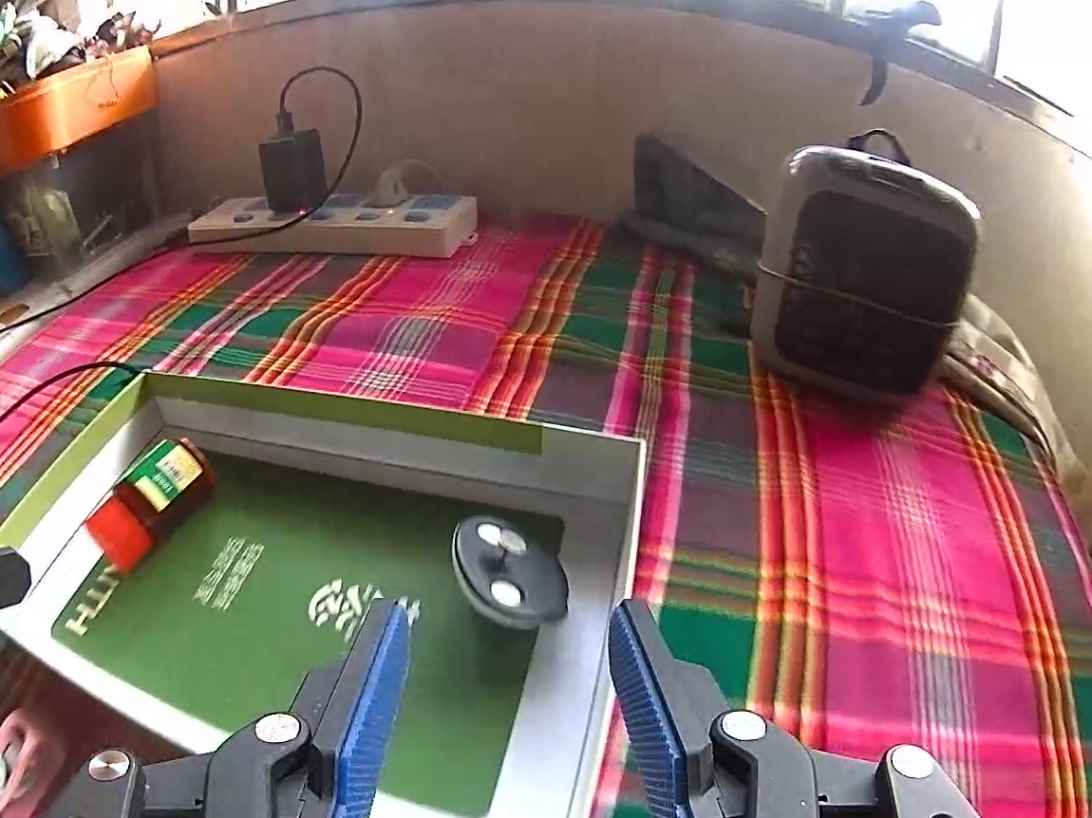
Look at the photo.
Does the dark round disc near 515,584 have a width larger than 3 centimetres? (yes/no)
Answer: yes
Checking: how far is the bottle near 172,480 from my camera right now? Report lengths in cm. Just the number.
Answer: 20.6
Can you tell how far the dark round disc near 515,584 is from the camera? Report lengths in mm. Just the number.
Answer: 180
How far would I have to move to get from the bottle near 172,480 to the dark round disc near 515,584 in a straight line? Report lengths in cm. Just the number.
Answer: 14.1
